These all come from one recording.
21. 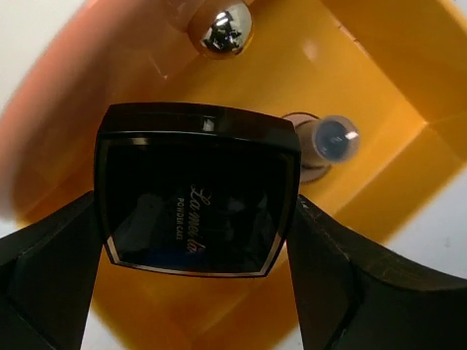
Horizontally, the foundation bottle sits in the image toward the right.
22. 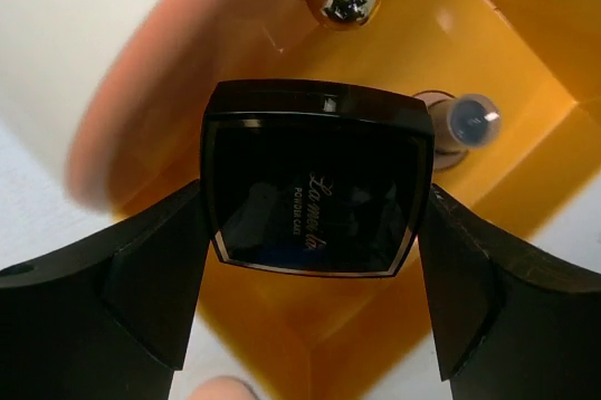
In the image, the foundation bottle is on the right.
